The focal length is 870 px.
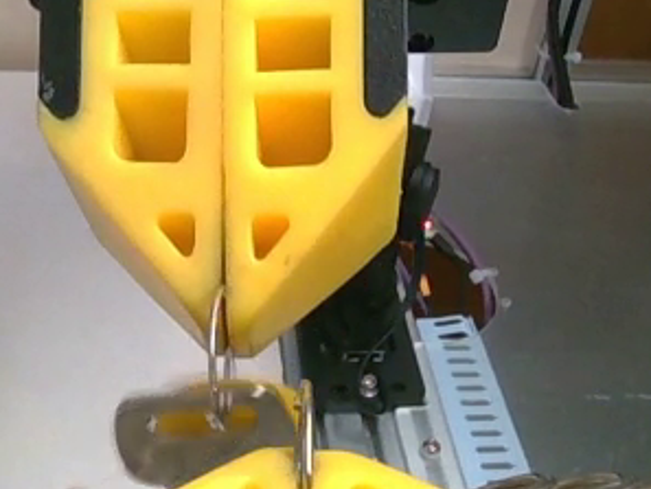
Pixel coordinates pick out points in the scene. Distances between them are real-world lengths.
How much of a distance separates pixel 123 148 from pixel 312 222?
29mm

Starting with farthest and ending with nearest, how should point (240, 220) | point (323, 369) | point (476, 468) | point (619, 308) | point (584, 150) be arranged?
1. point (584, 150)
2. point (619, 308)
3. point (323, 369)
4. point (476, 468)
5. point (240, 220)

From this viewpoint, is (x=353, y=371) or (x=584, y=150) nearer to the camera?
(x=353, y=371)

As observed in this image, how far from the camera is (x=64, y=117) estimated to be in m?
0.115

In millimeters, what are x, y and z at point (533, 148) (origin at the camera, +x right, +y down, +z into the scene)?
(180, -84, 748)

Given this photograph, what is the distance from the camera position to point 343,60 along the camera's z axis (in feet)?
0.377

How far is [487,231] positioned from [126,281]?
0.269 meters

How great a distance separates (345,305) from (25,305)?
0.659 feet

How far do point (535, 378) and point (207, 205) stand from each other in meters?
0.465

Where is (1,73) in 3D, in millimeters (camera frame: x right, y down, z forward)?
(-287, -151, 742)

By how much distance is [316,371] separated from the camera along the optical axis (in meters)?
0.523

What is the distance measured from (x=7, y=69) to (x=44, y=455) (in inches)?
17.43

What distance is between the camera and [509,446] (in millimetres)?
503

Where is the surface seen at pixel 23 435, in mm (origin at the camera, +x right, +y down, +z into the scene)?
(-164, 103, 470)

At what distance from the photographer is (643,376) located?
0.556 meters

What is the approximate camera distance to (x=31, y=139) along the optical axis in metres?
0.674

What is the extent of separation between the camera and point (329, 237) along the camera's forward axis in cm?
11.4

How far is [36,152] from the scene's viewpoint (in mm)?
662

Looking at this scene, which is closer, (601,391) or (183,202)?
(183,202)

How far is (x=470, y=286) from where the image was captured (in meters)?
0.598

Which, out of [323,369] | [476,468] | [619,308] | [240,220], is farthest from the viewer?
[619,308]

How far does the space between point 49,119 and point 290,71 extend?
3.3 centimetres

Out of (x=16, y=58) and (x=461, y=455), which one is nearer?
(x=461, y=455)
